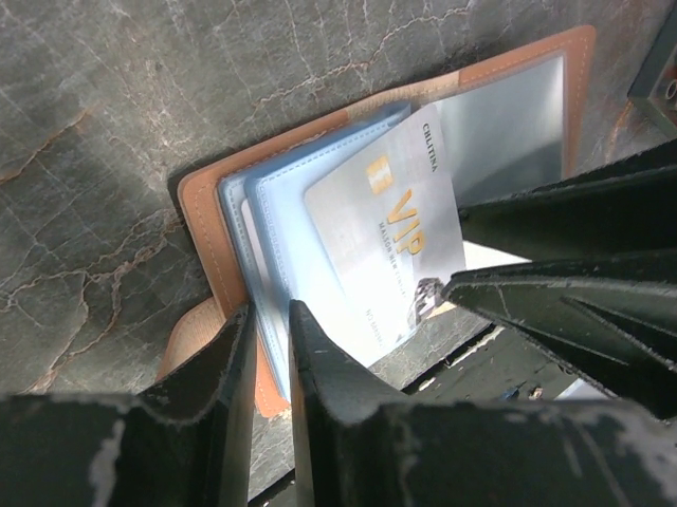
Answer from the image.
Question: How far forward, along the gripper's axis, is the card holder at (570, 44) from the tips of the jaws?
Answer: 101 mm.

Question: Tell me the sideways offset of the card holder at (570, 44) relative to the end effector.
Answer: 121 mm to the right.

